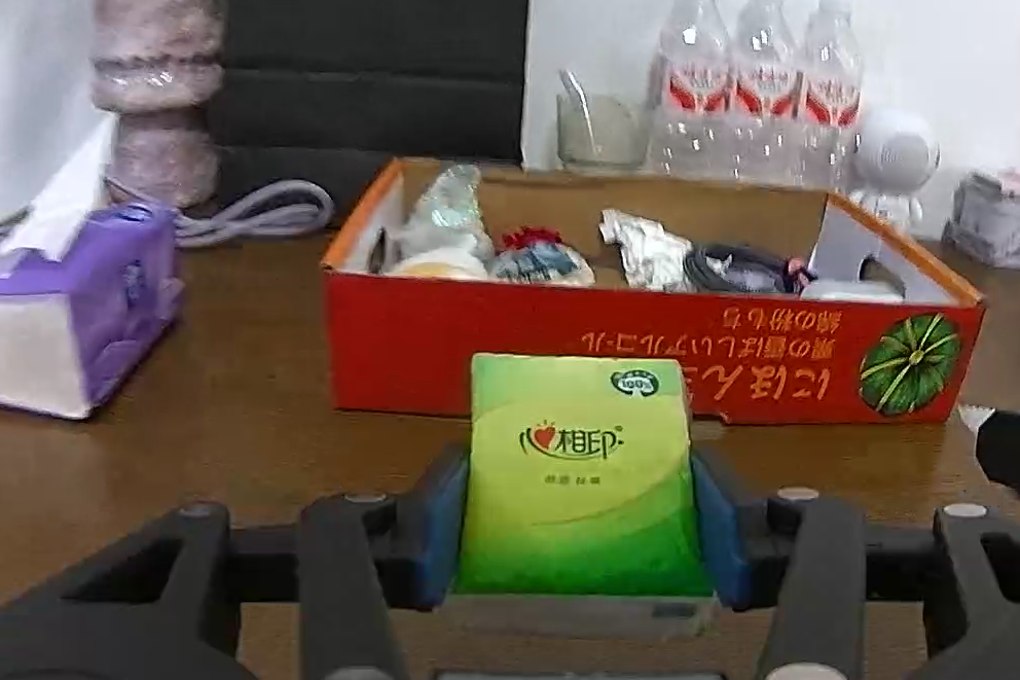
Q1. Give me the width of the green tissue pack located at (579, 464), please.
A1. 3.9 cm

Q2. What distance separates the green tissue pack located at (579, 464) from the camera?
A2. 13.4 cm

